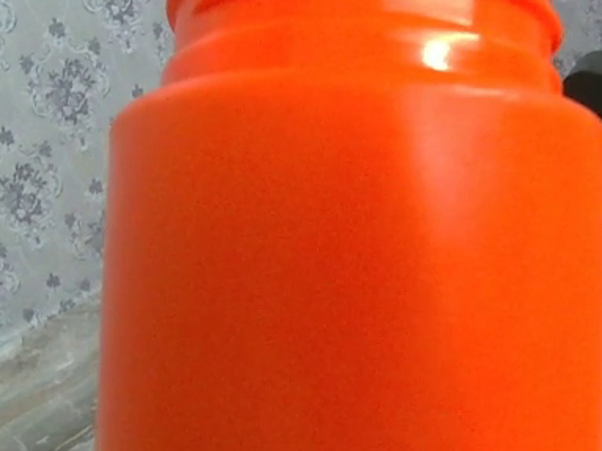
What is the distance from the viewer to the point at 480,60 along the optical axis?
0.055 meters

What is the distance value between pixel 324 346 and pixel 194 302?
0.47 inches

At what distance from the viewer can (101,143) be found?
0.522m

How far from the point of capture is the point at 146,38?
52.6 centimetres

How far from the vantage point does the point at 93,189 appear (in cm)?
52.9

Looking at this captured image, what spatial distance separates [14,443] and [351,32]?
423 millimetres

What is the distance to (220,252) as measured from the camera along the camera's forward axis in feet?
0.168

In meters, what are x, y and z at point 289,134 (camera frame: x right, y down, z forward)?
(-0.001, -0.007, 0.049)

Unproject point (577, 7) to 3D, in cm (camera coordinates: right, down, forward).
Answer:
(28.4, -22.4, 62.6)

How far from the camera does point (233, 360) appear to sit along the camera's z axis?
50 mm

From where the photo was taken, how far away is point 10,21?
1.447 ft

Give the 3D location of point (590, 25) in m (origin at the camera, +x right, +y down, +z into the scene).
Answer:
(0.297, -0.204, 0.625)

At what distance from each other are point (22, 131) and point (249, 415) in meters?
0.475

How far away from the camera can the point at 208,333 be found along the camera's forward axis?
0.051 metres

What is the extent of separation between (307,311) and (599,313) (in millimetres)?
29

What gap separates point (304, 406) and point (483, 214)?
2.1 centimetres

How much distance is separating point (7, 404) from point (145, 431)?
1.414ft

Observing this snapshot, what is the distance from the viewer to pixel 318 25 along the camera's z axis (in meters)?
0.055
